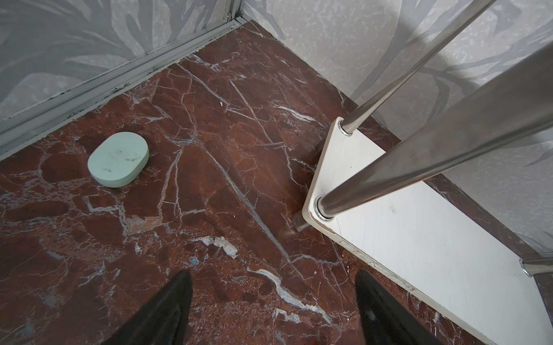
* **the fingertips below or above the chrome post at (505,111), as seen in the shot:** below
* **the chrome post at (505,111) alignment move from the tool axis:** 0.125 m to the right, 0.068 m up
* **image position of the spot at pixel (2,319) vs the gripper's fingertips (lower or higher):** lower
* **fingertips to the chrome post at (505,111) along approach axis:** 0.044 m
